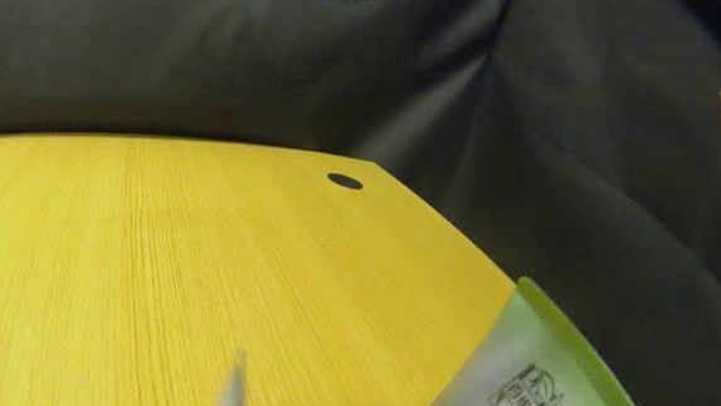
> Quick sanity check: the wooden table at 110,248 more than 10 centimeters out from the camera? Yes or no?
Yes.
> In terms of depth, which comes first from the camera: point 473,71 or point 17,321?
Point 17,321.
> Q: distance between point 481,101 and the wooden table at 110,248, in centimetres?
About 73.4 centimeters.
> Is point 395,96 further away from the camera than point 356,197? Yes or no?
Yes.
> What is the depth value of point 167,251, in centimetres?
About 28.8 centimeters.
